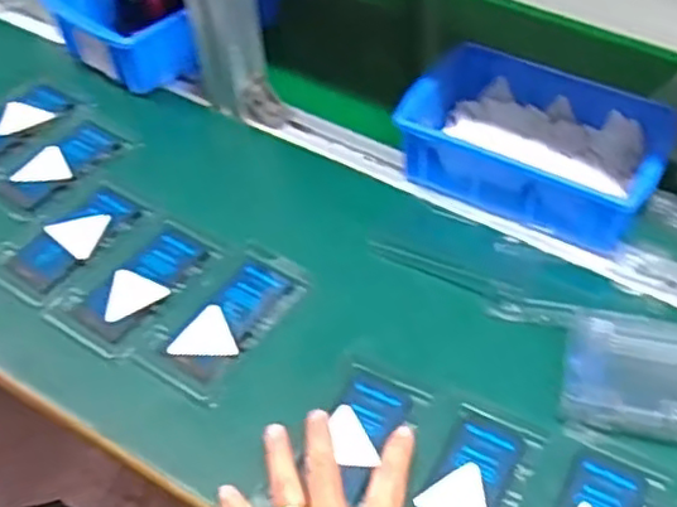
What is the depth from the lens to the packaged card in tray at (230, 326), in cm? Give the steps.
Edge pixels: (275, 256), (167, 382)
True span parallel to the image plane ~ 12.1 cm
Span in pixels = sqrt((275 - 167)**2 + (382 - 256)**2) = 166 px
Focal length ~ 770 px
Distance from the camera = focal length * true span / span in pixels = 770 * 12.1 / 166 = 56.1 cm
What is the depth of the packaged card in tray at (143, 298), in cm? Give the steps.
Edge pixels: (79, 340), (189, 233)
True span parallel to the image plane ~ 11.4 cm
Span in pixels = sqrt((189 - 79)**2 + (340 - 233)**2) = 153 px
Distance from the camera = focal length * true span / span in pixels = 770 * 11.4 / 153 = 57.4 cm
